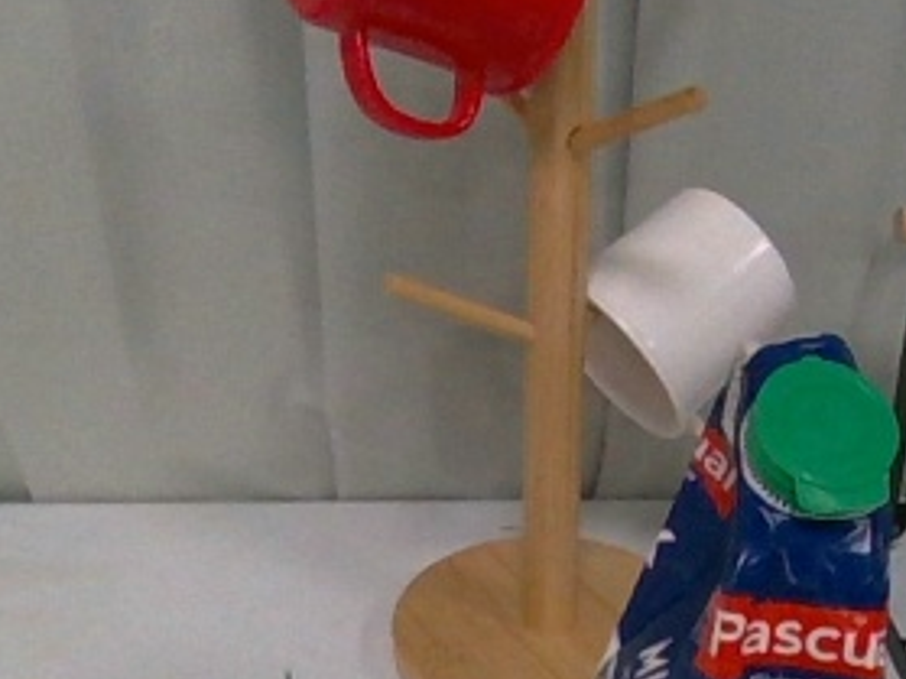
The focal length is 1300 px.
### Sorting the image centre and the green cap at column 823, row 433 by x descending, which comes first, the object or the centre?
The object.

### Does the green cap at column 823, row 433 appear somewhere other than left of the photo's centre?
Yes.

